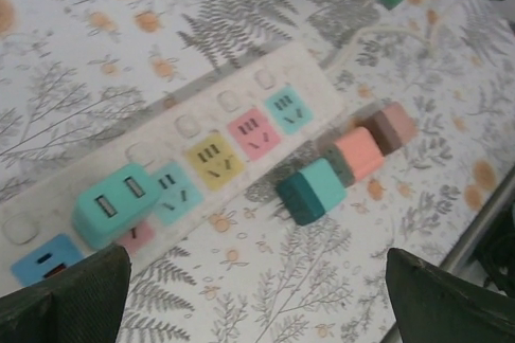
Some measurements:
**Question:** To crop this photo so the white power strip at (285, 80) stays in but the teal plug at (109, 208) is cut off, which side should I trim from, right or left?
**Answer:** left

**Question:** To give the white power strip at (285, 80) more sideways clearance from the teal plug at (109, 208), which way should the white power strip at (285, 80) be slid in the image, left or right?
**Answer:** right

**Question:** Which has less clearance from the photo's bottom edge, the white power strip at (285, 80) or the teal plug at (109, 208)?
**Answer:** the teal plug

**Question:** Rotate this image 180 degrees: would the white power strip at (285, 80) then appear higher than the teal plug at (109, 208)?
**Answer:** no

